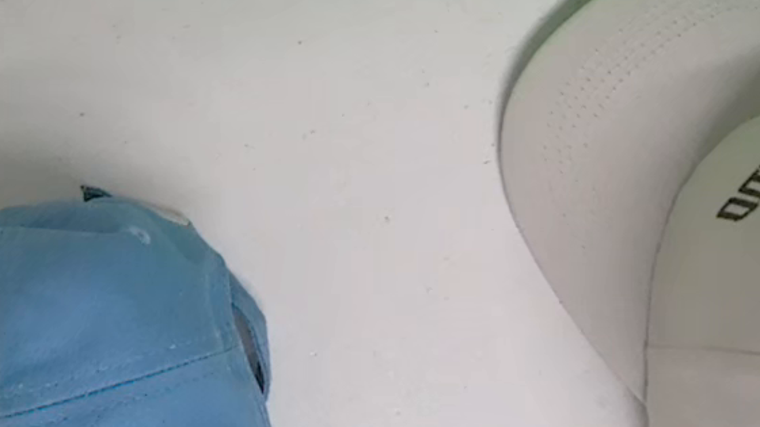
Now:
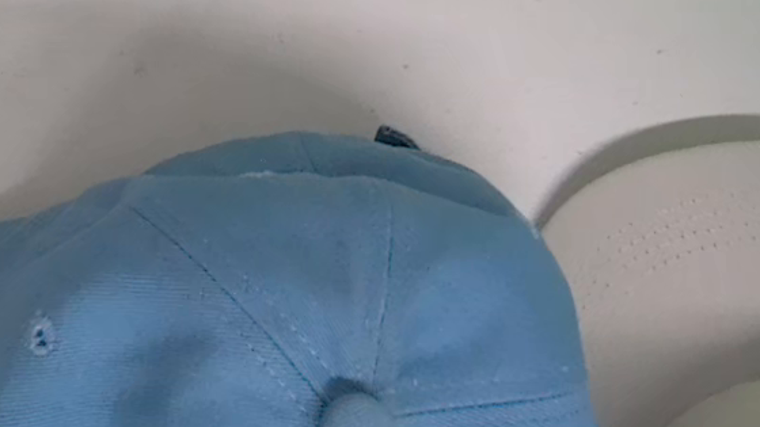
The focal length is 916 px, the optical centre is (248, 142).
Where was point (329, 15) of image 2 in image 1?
[11, 90]
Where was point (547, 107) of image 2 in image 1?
[215, 117]
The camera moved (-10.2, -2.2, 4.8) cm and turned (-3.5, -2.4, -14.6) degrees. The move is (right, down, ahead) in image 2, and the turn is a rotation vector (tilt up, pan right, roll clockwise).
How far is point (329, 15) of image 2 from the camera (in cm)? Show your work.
Match in image 1: (11, 90)
Lens distortion: small, but non-square pixels can throw off triangulation
Estimated depth ≈ 33.4 cm
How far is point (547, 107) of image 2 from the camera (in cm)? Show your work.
Match in image 1: (215, 117)
Lens distortion: small
Corrected for the turn = (215, 117) rotated by (3.5, 2.4, 14.6) degrees = (267, 59)
Disparity in x = 267 - 547 = -280 px
Pixels from centre = 267 - 248 = 19 px
Depth = (focal length × move right - pixels from centre × move ahead) / disparity = (916 × (-10.2) - 19 × 4.8) / (-280) = (-9343.2 - 91.2) / (-280) = -9434.4 / (-280) = 33.7 cm
